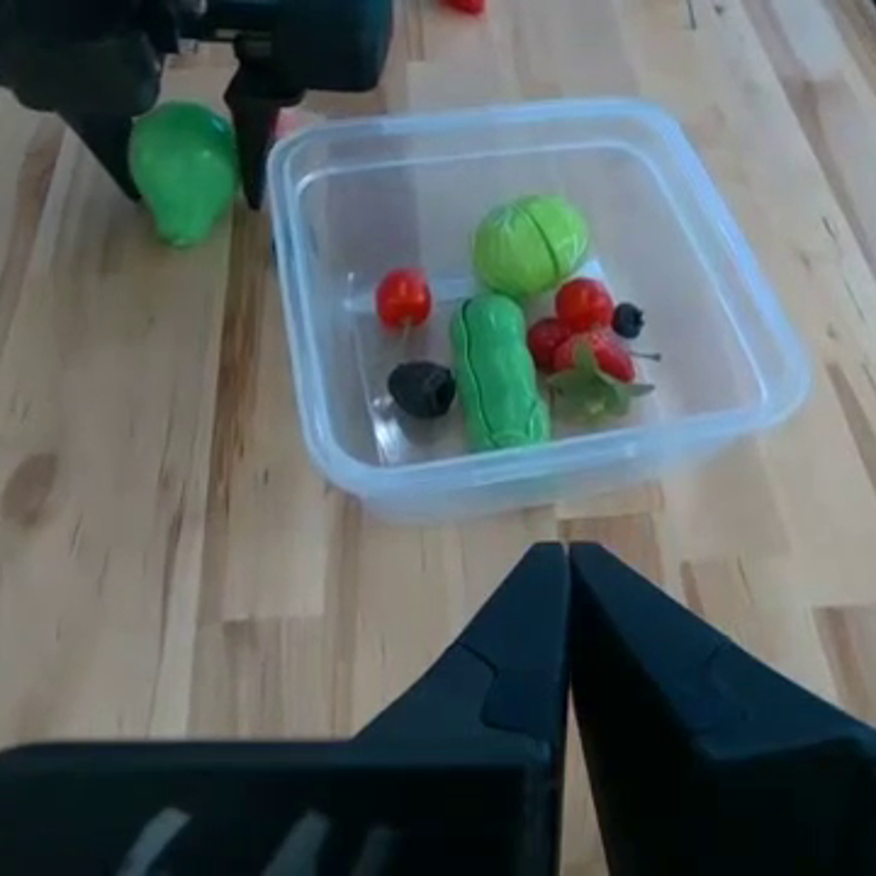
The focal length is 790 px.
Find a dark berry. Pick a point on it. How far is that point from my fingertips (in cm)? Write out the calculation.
Where the fingertips would meet: at (574, 576), depth ≈ 10.9 cm
Dark berry: at (422, 385), depth ≈ 31.7 cm
Forward = object depth - fingertip depth = 31.7 - 10.9 = 20.8 cm
Right of the fingertips ≈ -4.1 cm
Down from the fingertips ≈ -4.1 cm
Distance = √(forward² + right² + down²) = √(20.8² + (-4.1)² + (-4.1)²) = 21.6 cm
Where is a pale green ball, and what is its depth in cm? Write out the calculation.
Pixel: (529, 239)
Edge pixels: (476, 268), (584, 224)
Size in pixels = √((584 - 476)² + (268 - 224)²) = 117 px
Physical size ≈ 5.0 cm
Depth = focal length · physical size / size in pixels = 790 · 5.0 / 117 = 33.8 cm
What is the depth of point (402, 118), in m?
0.321
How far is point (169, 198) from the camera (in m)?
0.342
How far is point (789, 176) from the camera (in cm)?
43.1
